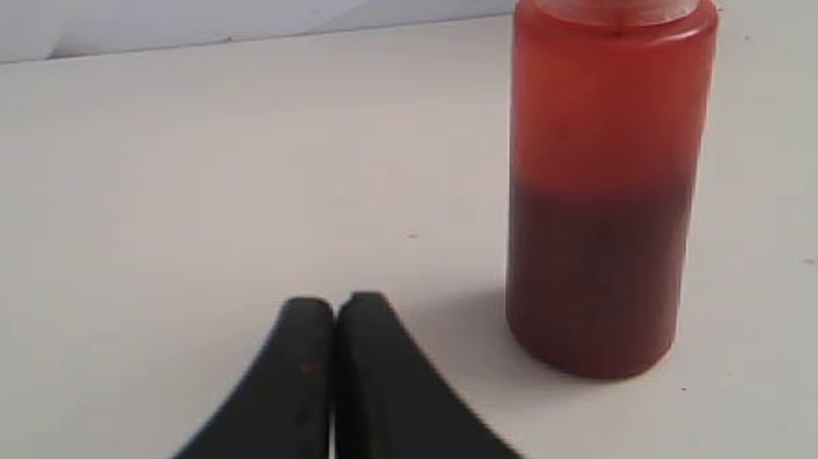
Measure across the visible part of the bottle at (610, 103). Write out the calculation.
Physical size ≈ 6.7 cm
Edge pixels: (512, 95), (707, 112)
Size in the image = sqrt((707 - 512)^2 + (112 - 95)^2) = 196 px
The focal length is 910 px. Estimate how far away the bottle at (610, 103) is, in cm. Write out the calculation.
Distance from the camera = focal length * physical size / size in the image = 910 * 6.7 / 196 = 31.1 cm
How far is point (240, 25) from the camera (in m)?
0.700
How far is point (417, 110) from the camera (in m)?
0.581
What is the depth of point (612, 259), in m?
0.342
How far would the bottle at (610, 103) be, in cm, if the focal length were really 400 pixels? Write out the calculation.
Distance from the camera = focal length * physical size / size in the image = 400 * 6.7 / 196 = 13.7 cm
